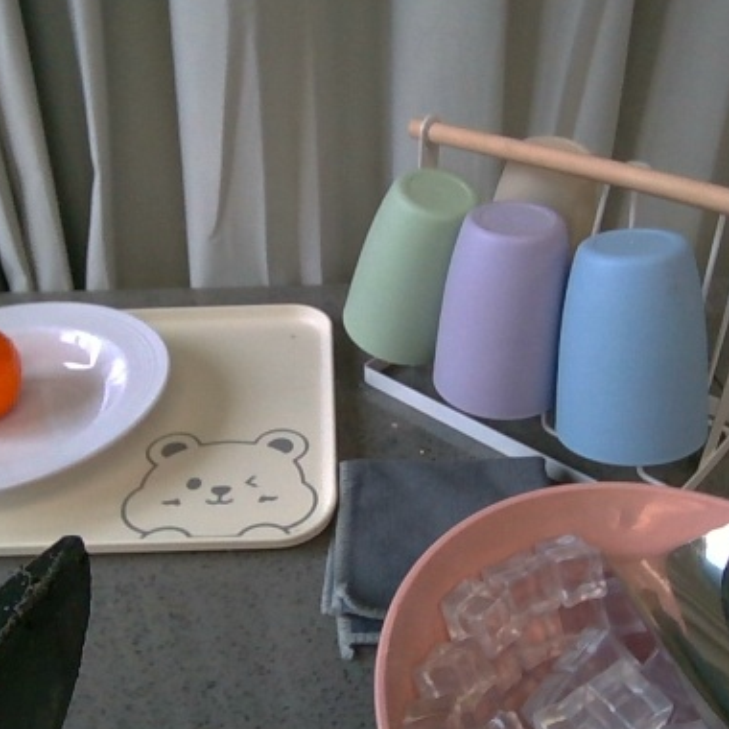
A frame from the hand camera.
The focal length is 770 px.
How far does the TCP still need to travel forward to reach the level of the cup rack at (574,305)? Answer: 10.9 inches.
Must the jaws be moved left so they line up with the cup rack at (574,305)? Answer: No
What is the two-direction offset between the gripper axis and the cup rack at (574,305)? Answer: Right by 4.2 inches, down by 3.3 inches.
